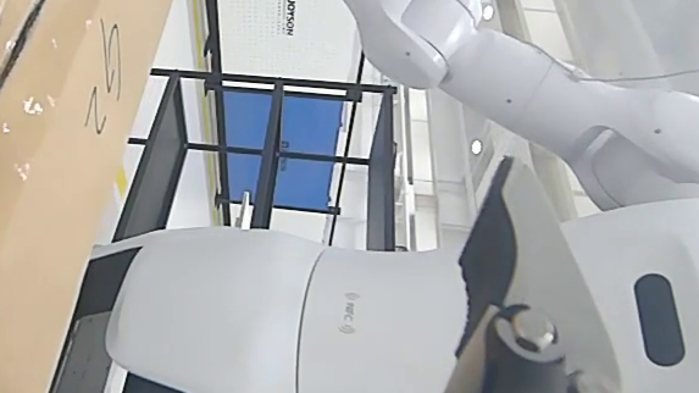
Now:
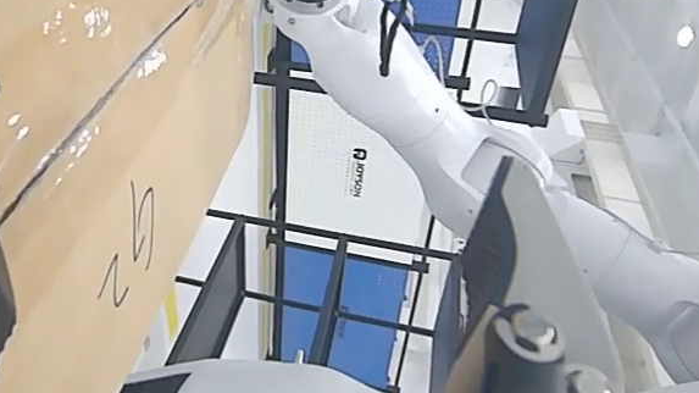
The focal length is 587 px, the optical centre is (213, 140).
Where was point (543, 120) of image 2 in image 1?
out of view
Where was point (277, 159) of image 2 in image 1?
[207, 3]
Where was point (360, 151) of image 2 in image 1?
out of view
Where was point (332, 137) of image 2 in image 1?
out of view
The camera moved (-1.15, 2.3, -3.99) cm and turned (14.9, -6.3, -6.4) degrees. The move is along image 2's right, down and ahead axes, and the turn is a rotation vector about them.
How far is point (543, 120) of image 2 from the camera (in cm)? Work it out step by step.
In image 1: out of view, so can't triangulate
Depth by eye ~ 99.8 cm
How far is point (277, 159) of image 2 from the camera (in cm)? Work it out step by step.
In image 1: (207, 3)
Lens distortion: small
With the camera's turn undone = (207, 3) rotated by (-14.9, 6.3, 6.4) degrees = (278, 161)
Parallax in y = 161 - 159 = 2 px, too small to triangulate
Depth by eye ~ 373.3 cm
